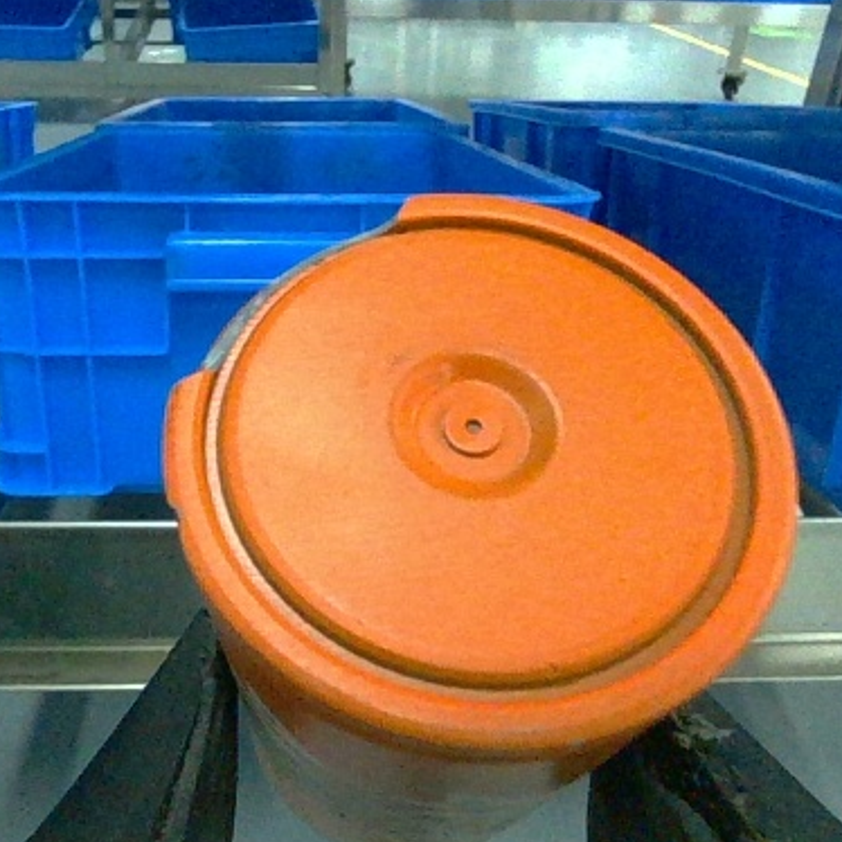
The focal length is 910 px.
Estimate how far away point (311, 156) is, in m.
0.83
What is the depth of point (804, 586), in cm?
45.7
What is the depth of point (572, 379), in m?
0.07
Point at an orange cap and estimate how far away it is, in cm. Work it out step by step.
Position in the image: (485, 478)
Opposite edges: (282, 286), (696, 690)
Span in pixels = √((696 − 282)² + (690 − 286)²) = 578 px
Physical span ≈ 4.1 cm
Distance = focal length × physical span ÷ span in pixels = 910 × 4.1 ÷ 578 = 6.5 cm
